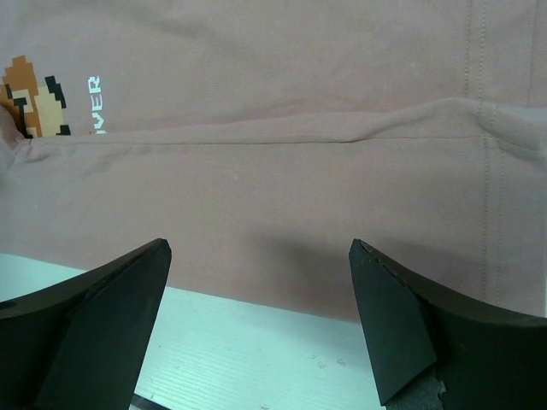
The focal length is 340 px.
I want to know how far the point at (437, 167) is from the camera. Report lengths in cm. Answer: It's 17.5 cm away.
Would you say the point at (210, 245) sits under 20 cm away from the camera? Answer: No.
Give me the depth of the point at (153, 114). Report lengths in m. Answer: 0.248 m from the camera.
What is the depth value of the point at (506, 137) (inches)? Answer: 6.3 in.
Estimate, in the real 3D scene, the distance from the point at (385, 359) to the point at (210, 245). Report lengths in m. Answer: Around 0.169 m.
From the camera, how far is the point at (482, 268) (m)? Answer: It's about 0.176 m away.
